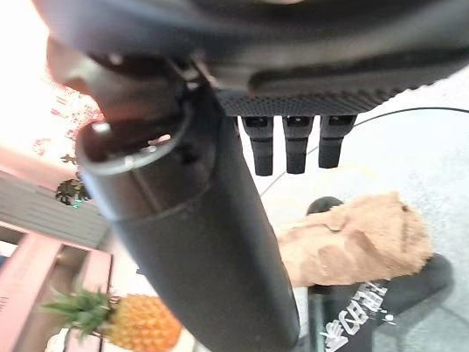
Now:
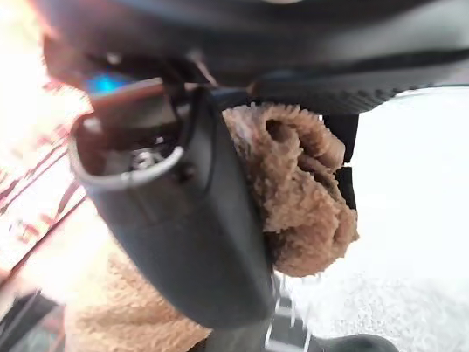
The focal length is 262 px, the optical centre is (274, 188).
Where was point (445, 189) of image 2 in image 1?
out of view
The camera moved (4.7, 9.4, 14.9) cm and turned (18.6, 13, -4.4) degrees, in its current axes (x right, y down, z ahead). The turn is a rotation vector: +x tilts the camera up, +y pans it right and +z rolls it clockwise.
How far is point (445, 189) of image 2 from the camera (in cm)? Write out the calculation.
Same point in image 1: out of view, so can't triangulate
Depth by eye: about 56.2 cm
